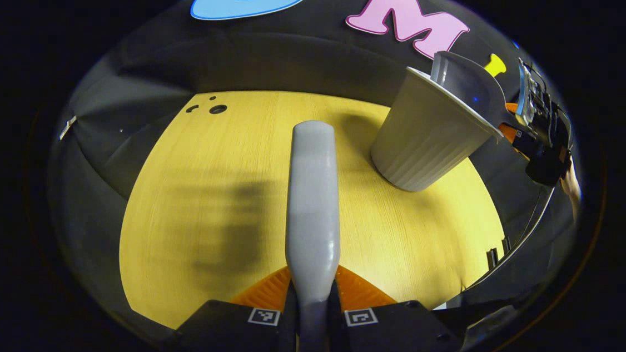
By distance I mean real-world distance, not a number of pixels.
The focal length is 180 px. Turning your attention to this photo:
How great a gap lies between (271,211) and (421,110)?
1.044 ft

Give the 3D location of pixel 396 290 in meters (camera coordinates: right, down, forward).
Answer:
(0.150, 0.229, 0.228)

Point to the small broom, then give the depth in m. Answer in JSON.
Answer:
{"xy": [312, 204], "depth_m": 0.109}

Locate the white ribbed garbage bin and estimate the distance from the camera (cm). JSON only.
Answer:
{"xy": [426, 137], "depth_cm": 25.0}

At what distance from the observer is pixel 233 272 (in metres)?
0.211

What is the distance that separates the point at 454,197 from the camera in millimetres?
404

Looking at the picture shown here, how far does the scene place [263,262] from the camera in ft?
0.768

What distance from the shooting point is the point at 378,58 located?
0.405 m

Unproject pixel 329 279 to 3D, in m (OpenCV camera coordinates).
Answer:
(0.010, 0.071, 0.091)

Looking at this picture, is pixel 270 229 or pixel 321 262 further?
pixel 270 229

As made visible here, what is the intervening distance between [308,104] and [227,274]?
0.559m

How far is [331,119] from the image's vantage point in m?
0.504

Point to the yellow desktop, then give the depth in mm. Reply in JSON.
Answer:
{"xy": [209, 204], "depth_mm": 274}

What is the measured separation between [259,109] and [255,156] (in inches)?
8.69

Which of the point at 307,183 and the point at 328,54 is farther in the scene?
the point at 328,54

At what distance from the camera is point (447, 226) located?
33.5 centimetres

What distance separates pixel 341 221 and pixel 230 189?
21.2 cm

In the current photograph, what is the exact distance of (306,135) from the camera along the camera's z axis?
13.7 centimetres

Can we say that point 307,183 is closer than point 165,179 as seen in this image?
Yes

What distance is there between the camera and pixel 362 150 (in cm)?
43.8

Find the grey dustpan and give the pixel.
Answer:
(467, 88)
